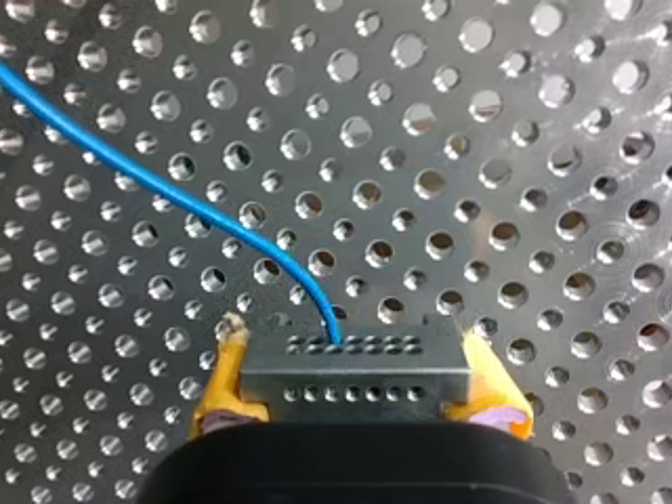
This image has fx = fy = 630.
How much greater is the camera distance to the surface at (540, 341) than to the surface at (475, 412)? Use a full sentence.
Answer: The range offset of the surface at (540, 341) beyond the surface at (475, 412) is 0.10m.
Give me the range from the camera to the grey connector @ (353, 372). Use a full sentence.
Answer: The camera depth at the grey connector @ (353, 372) is 0.11m.
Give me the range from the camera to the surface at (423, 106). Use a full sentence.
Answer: Seen from the camera, the surface at (423, 106) lies at a depth of 0.19m.
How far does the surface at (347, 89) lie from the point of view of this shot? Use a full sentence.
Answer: The camera depth at the surface at (347, 89) is 0.20m.
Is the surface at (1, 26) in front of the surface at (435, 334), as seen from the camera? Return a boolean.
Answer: False
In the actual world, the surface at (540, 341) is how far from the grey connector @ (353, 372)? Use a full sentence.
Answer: The straight-line distance between the surface at (540, 341) and the grey connector @ (353, 372) is 0.12m.
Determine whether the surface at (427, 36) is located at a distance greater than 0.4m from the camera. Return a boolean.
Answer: False
